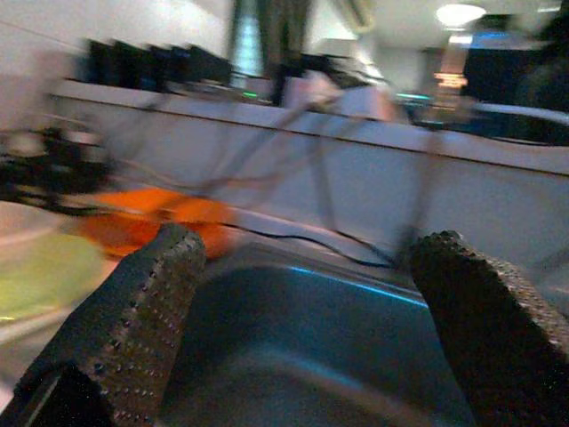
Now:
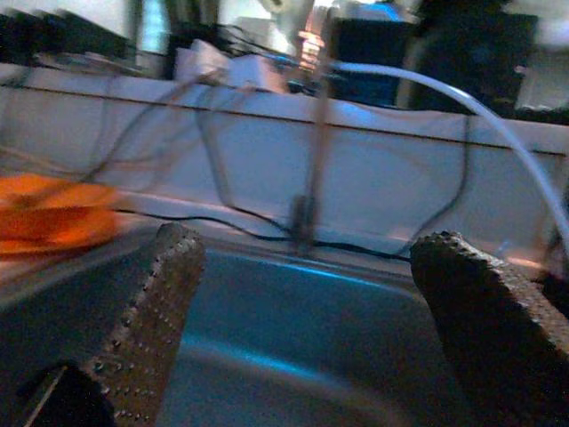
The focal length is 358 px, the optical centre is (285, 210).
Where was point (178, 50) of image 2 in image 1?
[287, 78]
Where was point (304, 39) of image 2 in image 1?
[442, 80]
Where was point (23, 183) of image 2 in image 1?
[152, 196]
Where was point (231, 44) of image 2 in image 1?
[341, 73]
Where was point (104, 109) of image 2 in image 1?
[220, 131]
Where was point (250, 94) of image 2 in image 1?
[359, 123]
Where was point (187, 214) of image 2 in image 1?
[286, 233]
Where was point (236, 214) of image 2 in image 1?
[335, 237]
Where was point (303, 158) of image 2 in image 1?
[409, 187]
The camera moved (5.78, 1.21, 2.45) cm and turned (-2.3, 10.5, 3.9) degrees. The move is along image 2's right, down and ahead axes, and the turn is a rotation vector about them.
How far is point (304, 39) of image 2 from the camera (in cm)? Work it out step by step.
Same point in image 1: (442, 80)
Lens distortion: small
Without the rotation = (442, 80) rotated by (2.3, -10.5, -3.9) degrees = (362, 64)
Disparity in x = 362 - 304 = 58 px
Pixels from centre = 362 - 285 = 77 px
Depth = (focal length · move right - pixels from centre · move ahead) / disparity = (358 · 5.78 - 77 · 2.45) / 58 = (2069.24 - 188.65) / 58 = 1880.59 / 58 = 32.4 cm
